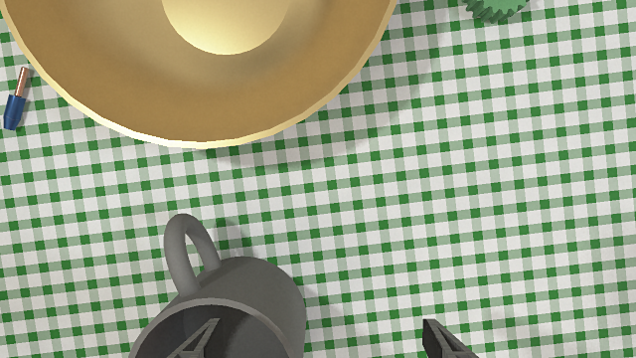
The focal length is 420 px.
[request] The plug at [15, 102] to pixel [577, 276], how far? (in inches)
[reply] 14.0 inches.
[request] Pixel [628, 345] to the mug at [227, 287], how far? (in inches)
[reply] 9.9 inches.
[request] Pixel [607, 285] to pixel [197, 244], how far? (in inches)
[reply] 9.8 inches.
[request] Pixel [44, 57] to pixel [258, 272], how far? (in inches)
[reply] 5.9 inches.
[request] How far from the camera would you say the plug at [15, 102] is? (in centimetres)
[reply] 25.0 centimetres.
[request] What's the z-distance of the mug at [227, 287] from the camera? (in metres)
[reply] 0.201 metres.
